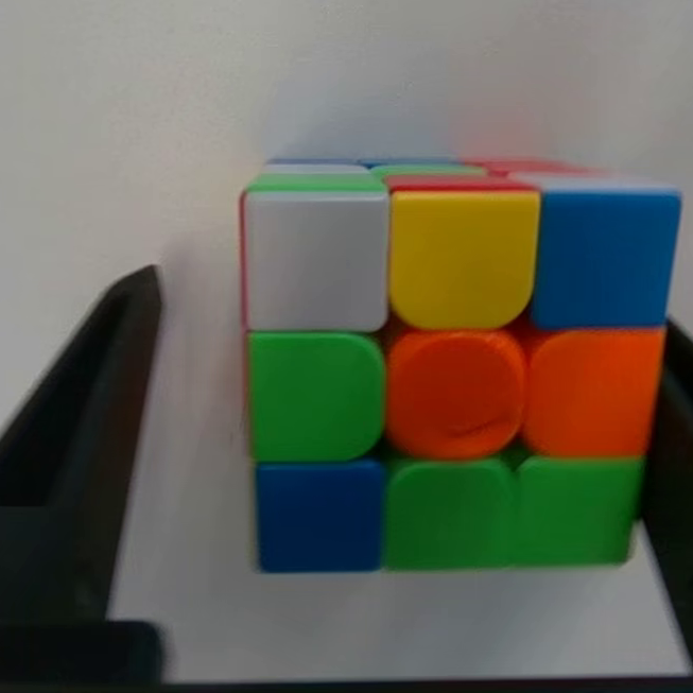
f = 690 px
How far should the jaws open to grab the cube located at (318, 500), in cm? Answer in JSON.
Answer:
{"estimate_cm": 2}
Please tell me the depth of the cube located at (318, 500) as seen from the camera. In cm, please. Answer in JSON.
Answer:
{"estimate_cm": 9}
